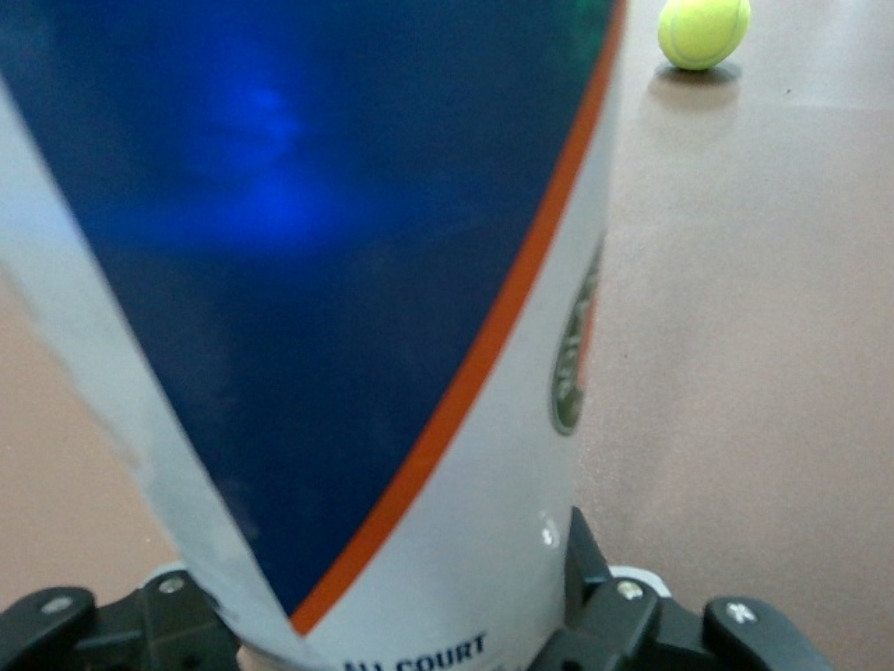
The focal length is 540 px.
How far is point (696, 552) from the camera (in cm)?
16.6
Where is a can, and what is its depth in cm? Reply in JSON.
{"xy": [302, 229], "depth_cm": 5.5}
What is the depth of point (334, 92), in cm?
5.1
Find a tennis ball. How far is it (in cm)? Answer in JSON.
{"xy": [700, 31], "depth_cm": 41.8}
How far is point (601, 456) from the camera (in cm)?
19.5
